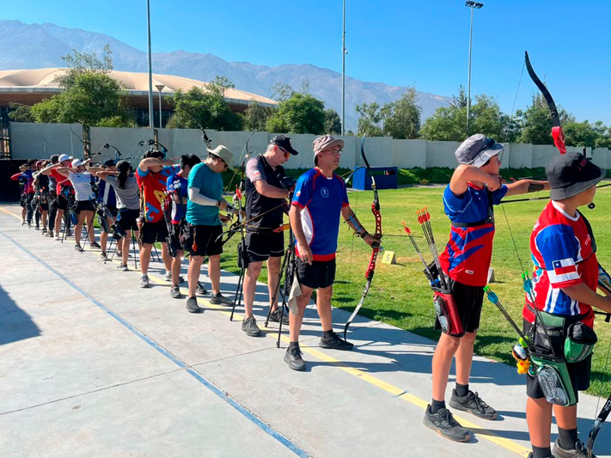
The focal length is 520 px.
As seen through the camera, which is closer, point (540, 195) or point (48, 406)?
point (48, 406)

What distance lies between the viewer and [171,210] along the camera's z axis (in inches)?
274

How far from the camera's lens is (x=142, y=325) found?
18.7ft

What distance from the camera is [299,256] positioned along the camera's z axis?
14.4 ft

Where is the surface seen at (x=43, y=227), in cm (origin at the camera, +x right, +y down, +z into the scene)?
(-652, -4, 1300)

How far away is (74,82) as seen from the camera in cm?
4625

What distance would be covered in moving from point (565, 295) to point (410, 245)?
29.7 feet

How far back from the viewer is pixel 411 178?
42223 mm

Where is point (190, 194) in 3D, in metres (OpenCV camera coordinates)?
(-1.32, -0.39, 5.95)

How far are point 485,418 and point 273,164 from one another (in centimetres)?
296

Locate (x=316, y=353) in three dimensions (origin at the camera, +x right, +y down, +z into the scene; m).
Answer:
(0.11, 1.17, 4.90)

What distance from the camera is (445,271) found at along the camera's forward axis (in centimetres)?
339

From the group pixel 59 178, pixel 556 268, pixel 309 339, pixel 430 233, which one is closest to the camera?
pixel 556 268

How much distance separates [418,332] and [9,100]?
88.6 metres

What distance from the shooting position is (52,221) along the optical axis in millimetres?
12267

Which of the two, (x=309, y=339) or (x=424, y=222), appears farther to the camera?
(x=309, y=339)

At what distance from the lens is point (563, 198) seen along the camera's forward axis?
2659 mm

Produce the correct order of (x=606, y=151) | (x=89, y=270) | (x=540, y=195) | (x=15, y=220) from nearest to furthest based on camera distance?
(x=89, y=270) < (x=15, y=220) < (x=540, y=195) < (x=606, y=151)

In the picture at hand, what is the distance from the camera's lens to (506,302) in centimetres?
682

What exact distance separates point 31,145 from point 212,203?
81.4 feet

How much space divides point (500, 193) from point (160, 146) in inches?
244

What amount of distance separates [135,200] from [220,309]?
2929mm

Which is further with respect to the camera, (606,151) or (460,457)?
(606,151)
